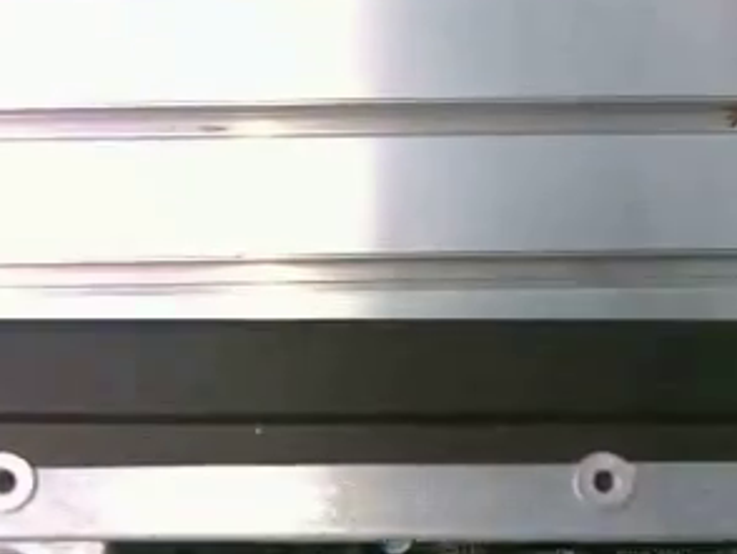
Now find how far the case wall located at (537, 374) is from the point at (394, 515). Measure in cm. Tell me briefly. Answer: It comes to 1.7 cm.
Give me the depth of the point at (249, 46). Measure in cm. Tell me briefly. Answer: About 28.0 cm.
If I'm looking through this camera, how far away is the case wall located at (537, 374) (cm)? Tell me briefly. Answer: Roughly 8.2 cm from the viewpoint.
